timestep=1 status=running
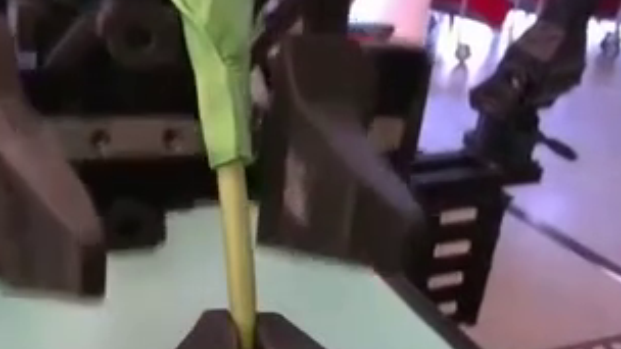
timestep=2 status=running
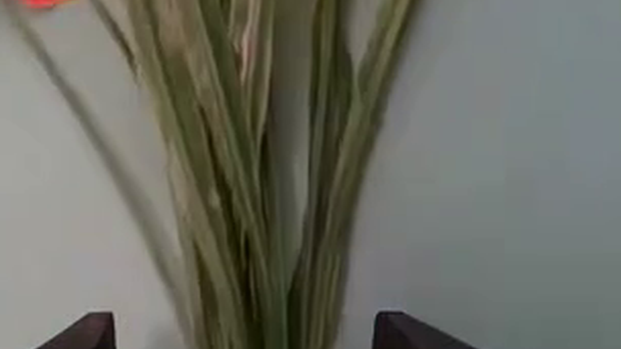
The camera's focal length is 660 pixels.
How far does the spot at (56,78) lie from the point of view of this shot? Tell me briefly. Estimated at 0.143 meters.
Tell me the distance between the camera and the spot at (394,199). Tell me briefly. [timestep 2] Roughly 0.136 meters.
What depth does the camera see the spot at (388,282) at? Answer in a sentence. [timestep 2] That's 0.131 meters.
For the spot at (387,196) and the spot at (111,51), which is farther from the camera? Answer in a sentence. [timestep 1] That's the spot at (111,51).
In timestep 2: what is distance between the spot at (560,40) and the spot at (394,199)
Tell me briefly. Looks like 0.047 meters.
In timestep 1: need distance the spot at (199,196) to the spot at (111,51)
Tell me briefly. Roughly 0.050 meters in a straight line.
